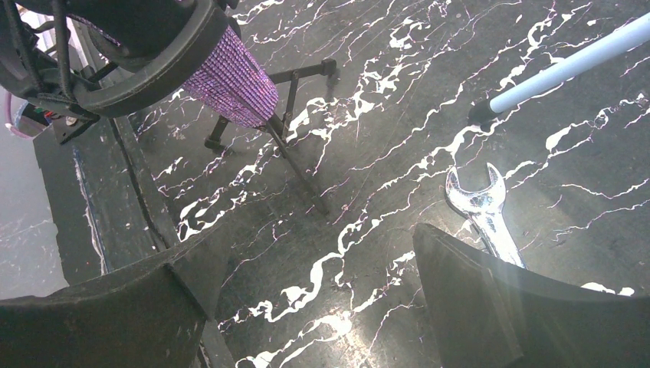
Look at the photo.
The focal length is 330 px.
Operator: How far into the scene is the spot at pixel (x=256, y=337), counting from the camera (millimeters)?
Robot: 296 mm
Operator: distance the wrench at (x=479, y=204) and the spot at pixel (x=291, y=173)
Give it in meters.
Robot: 0.178 m
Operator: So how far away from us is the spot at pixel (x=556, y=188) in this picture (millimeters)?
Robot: 263 mm
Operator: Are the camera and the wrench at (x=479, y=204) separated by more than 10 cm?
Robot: yes
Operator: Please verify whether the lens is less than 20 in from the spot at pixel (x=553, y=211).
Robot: yes
